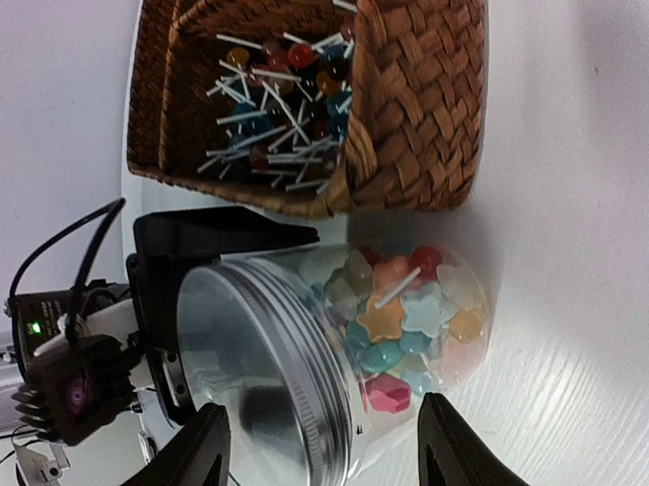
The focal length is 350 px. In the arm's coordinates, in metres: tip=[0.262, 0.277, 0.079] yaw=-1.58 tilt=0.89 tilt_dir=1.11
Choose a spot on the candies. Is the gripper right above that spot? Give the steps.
Candies: at (390, 319)
Going straight down, the gripper lands at: (450, 339)
Error right in the image ≈ 0.004 m
Error up in the image ≈ 0.025 m
Image right, in the arm's axes = (cos(yaw), sin(yaw)) = (cos(-1.58), sin(-1.58)) = (-0.009, -1.000)
Image up, in the arm's axes = (-sin(yaw), cos(yaw)) = (1.000, -0.009)
Move = error right × image right + error up × image up = 0.004 × (-0.009, -1.000) + 0.025 × (1.000, -0.009) = (0.025, -0.004) m
New position = tip + move = (0.262, 0.277) + (0.025, -0.004) = (0.287, 0.273) m
Length of the move = √(0.025² + (-0.004)²) = 0.025 m
Lined up (within 0.02 m)? 0.025 ≥ 0.02, so no
